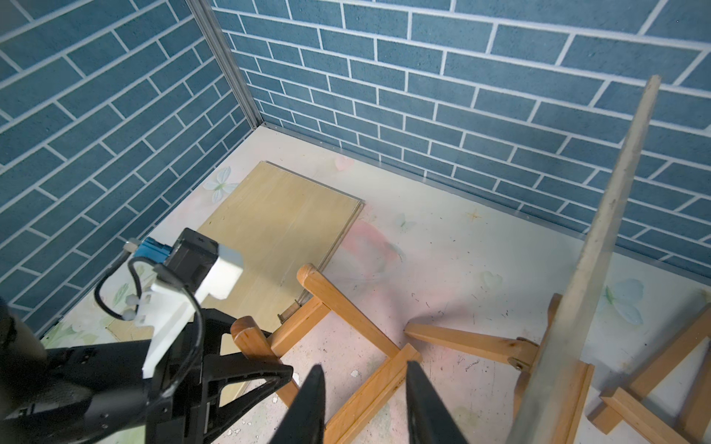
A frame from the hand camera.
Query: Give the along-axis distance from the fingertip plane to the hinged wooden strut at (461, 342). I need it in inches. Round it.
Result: 6in from the fingertips.
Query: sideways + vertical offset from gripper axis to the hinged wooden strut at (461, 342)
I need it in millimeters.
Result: It's 125mm to the right and 165mm down in the gripper's frame.
